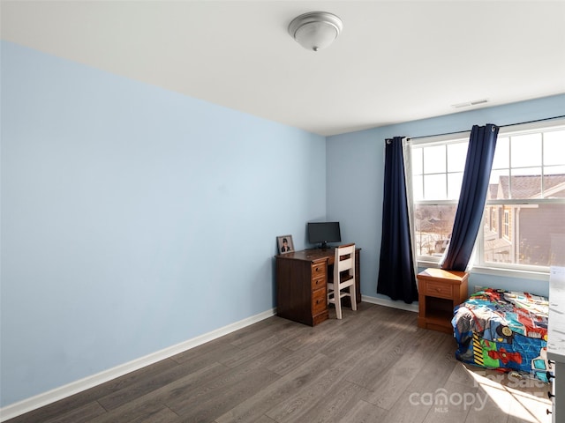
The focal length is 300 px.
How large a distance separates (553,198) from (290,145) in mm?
2977

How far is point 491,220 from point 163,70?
3.74 metres

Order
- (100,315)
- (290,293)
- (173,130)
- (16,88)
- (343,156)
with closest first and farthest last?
(16,88), (100,315), (173,130), (290,293), (343,156)

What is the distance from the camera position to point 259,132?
12.3 feet

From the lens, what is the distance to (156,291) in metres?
2.76

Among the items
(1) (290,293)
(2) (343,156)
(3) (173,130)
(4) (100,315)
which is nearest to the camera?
(4) (100,315)

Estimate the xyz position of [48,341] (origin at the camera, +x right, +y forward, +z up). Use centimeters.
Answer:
(-166, 216, -93)

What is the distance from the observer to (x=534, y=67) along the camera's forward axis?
242 centimetres

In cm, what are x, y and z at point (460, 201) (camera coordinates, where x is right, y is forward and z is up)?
(205, 350, 12)

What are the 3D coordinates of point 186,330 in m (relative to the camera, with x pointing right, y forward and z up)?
(-0.94, 2.98, -1.17)

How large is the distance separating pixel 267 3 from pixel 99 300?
240 centimetres

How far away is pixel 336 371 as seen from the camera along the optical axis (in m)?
2.56

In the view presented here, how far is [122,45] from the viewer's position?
208 centimetres

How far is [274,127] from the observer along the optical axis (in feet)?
13.0

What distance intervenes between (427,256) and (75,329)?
12.6ft

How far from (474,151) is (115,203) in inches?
145

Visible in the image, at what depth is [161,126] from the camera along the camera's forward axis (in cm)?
281

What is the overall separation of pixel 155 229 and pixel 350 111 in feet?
8.09

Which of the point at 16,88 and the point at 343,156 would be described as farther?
the point at 343,156

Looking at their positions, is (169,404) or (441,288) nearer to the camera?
(169,404)

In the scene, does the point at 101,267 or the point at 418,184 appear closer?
the point at 101,267

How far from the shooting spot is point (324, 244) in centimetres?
451

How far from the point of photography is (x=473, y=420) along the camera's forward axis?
1.95 metres
